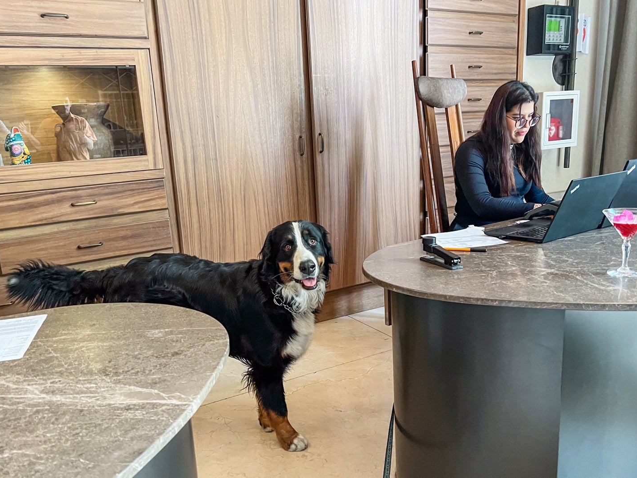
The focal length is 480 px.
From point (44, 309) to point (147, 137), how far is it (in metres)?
1.33

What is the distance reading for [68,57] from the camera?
82.2 inches

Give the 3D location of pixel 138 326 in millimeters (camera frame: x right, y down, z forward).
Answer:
(-369, 180, 979)

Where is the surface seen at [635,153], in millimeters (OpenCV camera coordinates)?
(2543, -686, 3935)

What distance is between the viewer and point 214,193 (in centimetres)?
250

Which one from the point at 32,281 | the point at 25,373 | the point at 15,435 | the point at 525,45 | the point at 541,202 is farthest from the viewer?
the point at 525,45

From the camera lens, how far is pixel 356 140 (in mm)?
2823

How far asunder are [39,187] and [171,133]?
63 cm

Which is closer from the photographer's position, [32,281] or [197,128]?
[32,281]

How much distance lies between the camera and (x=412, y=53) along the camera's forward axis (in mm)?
2913

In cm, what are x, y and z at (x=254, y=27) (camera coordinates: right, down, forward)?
(-33, -109, 247)

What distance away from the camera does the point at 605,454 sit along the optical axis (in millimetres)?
1252

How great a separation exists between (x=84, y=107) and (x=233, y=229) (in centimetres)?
93

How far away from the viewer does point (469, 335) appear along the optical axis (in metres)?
1.18

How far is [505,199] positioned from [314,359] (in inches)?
46.7

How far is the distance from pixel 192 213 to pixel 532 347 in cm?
178

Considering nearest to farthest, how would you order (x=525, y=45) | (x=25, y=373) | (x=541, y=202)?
(x=25, y=373) < (x=541, y=202) < (x=525, y=45)

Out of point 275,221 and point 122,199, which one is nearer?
point 122,199

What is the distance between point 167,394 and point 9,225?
1768mm

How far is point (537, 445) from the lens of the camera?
1165mm

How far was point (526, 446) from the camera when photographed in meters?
1.17

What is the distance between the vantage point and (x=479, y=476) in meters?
1.24

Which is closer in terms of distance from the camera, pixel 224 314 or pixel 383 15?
pixel 224 314
